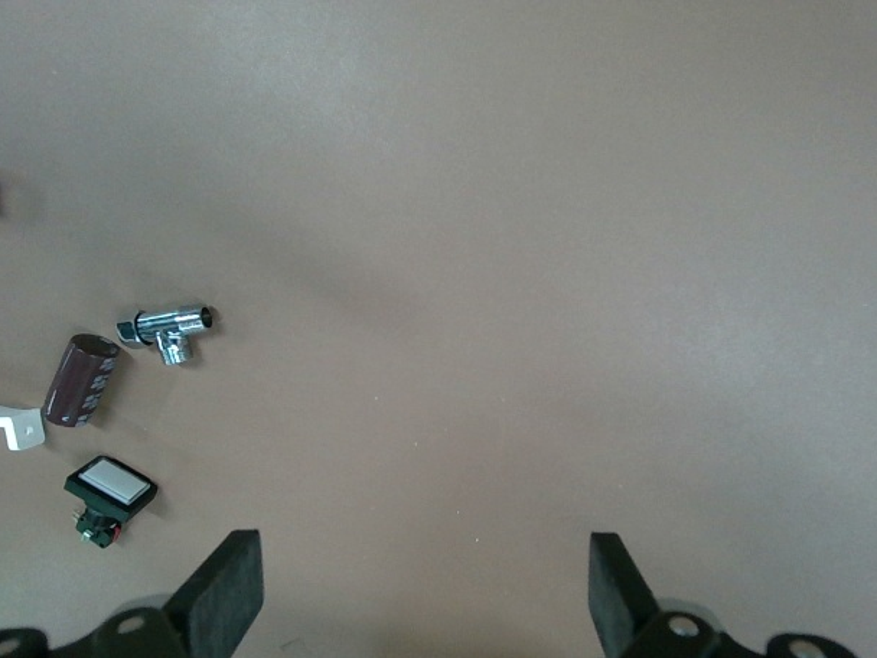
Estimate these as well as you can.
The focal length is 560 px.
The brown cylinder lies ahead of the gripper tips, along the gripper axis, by 21.3 cm.
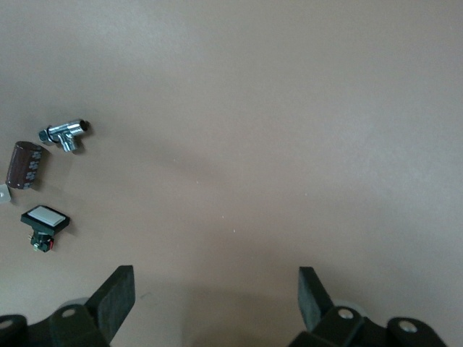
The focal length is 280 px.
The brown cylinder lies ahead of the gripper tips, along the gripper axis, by 20.9 cm.
